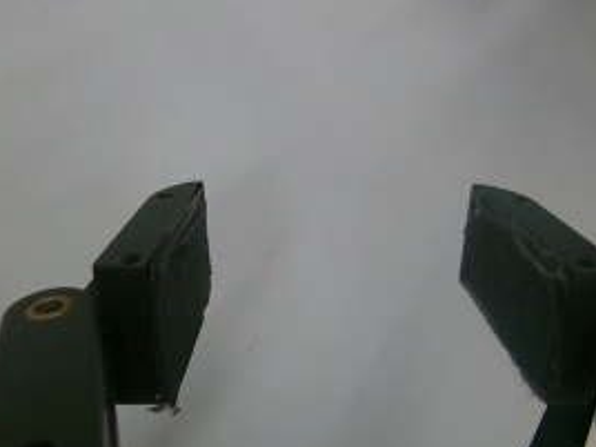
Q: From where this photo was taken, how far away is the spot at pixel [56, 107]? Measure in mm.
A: ~168 millimetres.
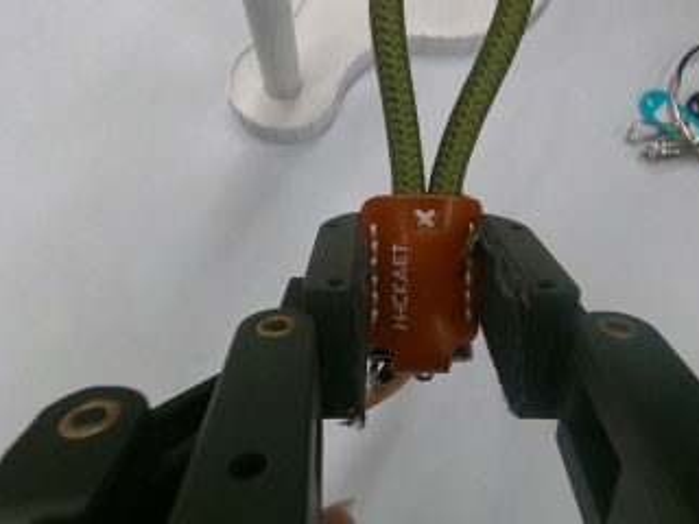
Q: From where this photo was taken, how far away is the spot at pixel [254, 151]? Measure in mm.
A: ~260 millimetres.
